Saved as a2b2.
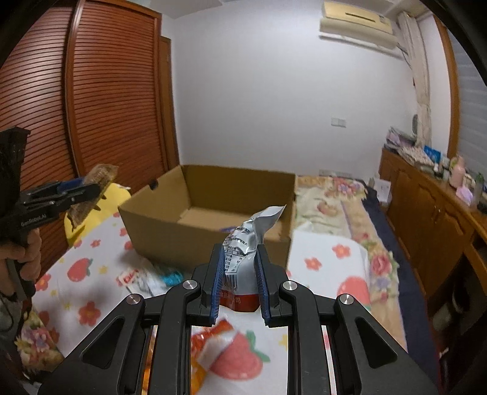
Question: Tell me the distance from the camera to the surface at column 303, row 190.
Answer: About 1.172 m

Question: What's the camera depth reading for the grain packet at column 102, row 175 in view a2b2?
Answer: About 0.181 m

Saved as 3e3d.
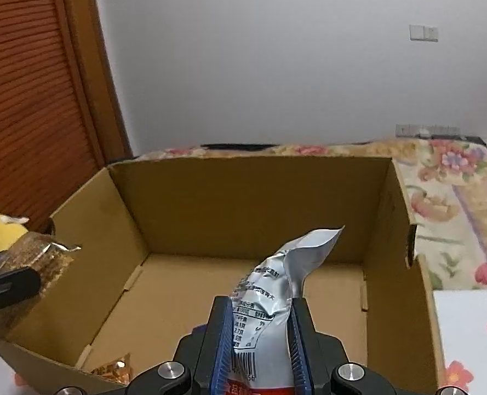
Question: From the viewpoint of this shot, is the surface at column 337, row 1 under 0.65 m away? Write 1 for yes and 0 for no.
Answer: 0

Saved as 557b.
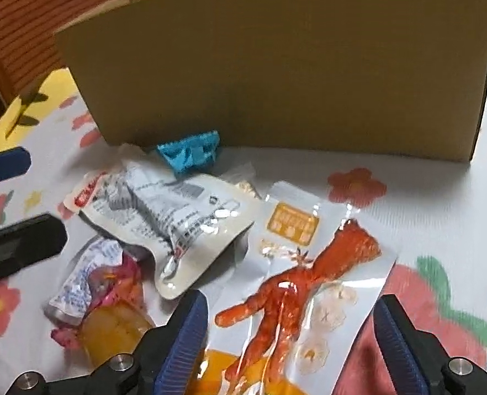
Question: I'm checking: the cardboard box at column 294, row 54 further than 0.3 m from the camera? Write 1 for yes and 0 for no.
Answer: 0

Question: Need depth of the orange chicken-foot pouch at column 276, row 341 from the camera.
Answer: About 0.121 m

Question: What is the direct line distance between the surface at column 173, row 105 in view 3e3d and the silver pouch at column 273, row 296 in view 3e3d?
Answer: About 2.141 m

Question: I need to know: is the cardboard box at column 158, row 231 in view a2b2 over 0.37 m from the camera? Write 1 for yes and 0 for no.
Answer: 0

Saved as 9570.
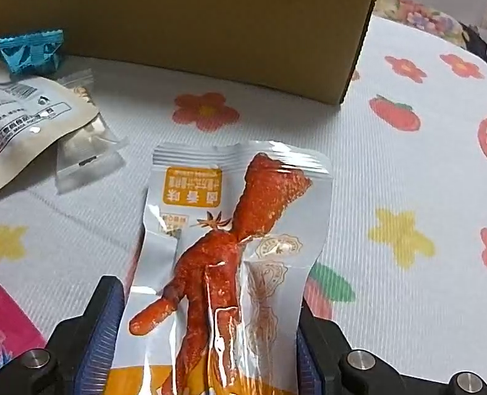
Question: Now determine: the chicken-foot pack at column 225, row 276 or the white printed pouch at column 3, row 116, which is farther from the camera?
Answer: The white printed pouch

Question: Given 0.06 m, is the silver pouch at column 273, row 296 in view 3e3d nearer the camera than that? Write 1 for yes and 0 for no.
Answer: 0

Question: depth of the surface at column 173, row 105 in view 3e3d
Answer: About 2.108 m

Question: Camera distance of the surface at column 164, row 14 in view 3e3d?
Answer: About 1.798 m

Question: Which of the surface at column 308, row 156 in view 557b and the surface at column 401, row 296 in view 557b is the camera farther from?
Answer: The surface at column 308, row 156 in view 557b

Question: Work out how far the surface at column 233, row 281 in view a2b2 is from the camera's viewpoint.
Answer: About 0.103 m

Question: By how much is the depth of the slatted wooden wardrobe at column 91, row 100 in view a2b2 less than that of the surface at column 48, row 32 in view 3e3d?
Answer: 0.294 m

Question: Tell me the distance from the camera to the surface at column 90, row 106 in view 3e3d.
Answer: About 1.132 m

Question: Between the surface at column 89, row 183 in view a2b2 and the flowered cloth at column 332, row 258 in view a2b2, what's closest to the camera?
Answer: The surface at column 89, row 183 in view a2b2

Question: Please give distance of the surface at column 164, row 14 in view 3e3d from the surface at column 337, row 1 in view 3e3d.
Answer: About 1.007 m

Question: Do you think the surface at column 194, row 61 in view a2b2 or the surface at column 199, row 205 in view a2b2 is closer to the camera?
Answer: The surface at column 199, row 205 in view a2b2

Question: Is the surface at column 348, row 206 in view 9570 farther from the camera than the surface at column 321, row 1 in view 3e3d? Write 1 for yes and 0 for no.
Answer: 0

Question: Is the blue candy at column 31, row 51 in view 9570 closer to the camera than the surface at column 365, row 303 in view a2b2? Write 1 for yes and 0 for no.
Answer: 1

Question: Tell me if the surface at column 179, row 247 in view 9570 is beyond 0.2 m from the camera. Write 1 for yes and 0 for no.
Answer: 0

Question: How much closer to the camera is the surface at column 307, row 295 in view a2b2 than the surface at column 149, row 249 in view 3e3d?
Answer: 0.336 m

